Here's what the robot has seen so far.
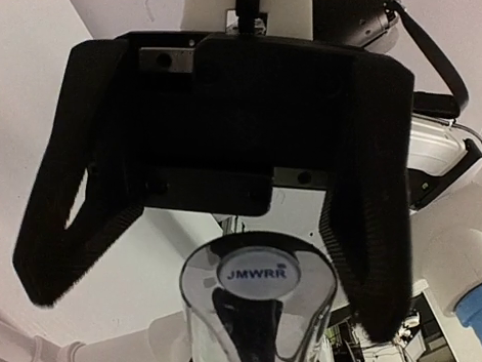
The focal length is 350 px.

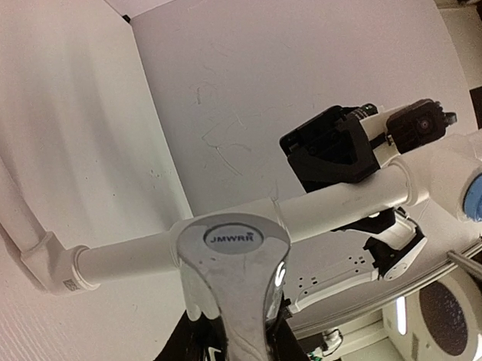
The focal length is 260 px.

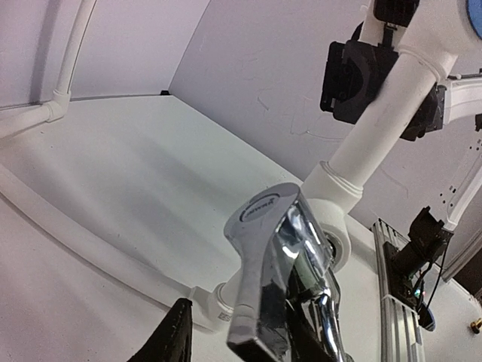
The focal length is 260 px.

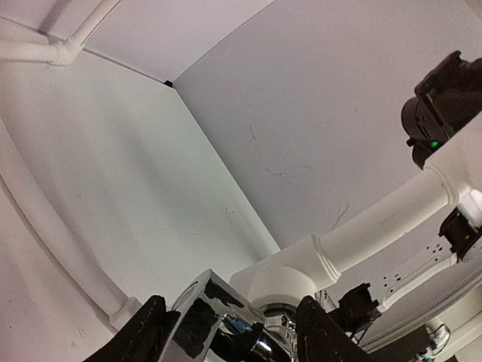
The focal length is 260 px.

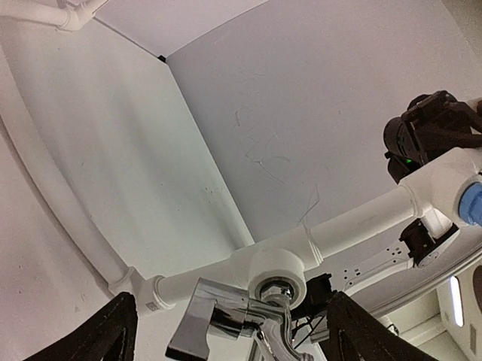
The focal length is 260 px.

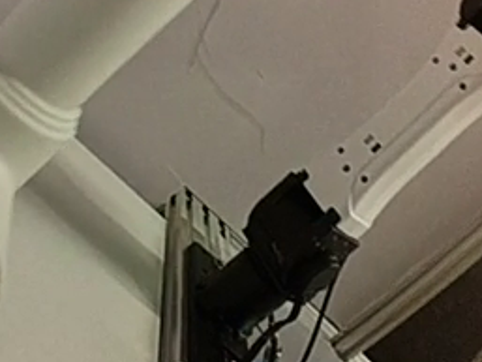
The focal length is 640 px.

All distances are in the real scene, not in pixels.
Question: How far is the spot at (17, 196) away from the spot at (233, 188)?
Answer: Approx. 12.1 inches.

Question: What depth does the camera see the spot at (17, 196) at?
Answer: Approx. 18.8 inches.

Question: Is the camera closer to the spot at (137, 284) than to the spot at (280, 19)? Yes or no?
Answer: Yes.

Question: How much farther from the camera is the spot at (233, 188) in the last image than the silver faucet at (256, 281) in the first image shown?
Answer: 26.4 inches.

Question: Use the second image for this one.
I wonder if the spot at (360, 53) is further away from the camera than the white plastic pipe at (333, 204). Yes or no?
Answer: Yes.

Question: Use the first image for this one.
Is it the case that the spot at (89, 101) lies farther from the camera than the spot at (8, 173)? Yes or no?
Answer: No.

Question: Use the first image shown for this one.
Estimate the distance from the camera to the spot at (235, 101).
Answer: Approx. 4.3 inches.

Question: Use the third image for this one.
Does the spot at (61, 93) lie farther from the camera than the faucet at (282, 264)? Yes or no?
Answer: Yes.

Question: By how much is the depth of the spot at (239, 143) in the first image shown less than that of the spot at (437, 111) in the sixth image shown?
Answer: 14.5 inches.

